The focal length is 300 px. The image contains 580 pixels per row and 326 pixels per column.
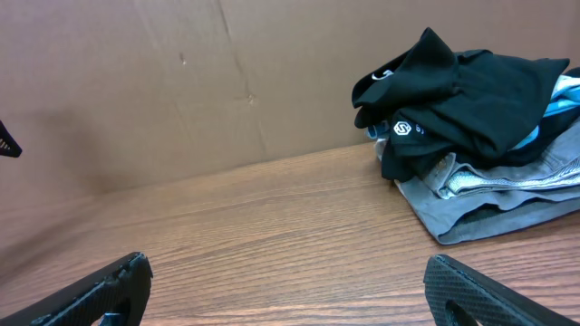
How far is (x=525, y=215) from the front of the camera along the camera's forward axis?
31.2 cm

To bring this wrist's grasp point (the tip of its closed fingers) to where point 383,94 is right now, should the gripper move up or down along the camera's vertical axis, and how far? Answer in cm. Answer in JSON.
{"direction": "up", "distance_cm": 11.7}

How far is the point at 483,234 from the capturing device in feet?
1.057

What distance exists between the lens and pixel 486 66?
0.382 meters

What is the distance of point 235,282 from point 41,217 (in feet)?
1.957

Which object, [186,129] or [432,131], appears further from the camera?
[186,129]

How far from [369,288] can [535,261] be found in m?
0.164

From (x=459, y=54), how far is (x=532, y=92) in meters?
0.118

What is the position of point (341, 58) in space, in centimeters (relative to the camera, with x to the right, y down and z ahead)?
(10.2, -19.7, 55.9)

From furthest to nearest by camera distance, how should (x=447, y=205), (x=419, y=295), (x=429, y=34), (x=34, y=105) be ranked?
1. (x=34, y=105)
2. (x=429, y=34)
3. (x=447, y=205)
4. (x=419, y=295)

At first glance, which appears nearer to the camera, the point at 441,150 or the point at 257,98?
the point at 441,150

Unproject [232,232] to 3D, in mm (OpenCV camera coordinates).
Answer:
(-84, 108, 448)

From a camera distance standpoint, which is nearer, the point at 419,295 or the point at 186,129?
the point at 419,295

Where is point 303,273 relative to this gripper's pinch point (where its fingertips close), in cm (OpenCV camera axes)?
(1.8, 9.6, 24.8)

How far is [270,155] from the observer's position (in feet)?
2.154

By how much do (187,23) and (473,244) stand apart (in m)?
0.558

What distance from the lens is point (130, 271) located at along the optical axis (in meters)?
0.083

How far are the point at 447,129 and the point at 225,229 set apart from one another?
0.339 meters

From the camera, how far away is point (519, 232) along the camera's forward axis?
0.322 meters

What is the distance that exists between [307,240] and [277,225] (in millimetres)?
62

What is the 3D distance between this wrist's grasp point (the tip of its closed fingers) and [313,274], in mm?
263

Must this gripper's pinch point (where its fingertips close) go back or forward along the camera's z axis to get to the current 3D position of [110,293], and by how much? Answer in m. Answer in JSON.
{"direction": "back", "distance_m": 0.021}

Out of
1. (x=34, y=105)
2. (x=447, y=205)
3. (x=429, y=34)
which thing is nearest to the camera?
(x=447, y=205)

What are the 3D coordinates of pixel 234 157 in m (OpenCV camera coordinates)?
(-0.119, -0.010, 0.661)

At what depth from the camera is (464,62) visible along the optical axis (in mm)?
407

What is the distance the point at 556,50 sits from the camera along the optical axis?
0.542m

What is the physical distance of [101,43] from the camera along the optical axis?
547mm
